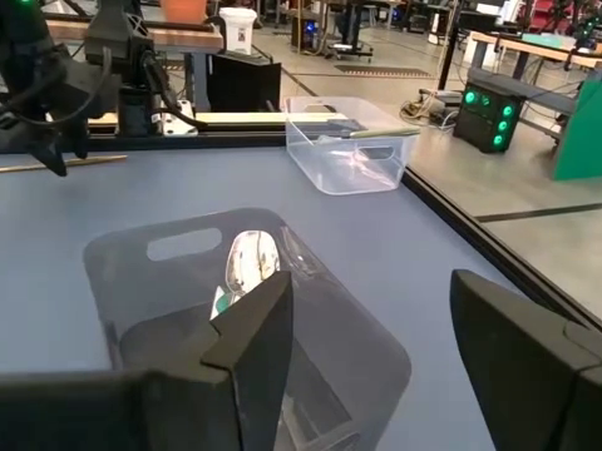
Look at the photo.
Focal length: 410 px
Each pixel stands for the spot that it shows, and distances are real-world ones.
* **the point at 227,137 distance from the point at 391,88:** 14.7 feet
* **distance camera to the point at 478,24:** 11.2 feet
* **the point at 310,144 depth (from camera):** 1.7 feet
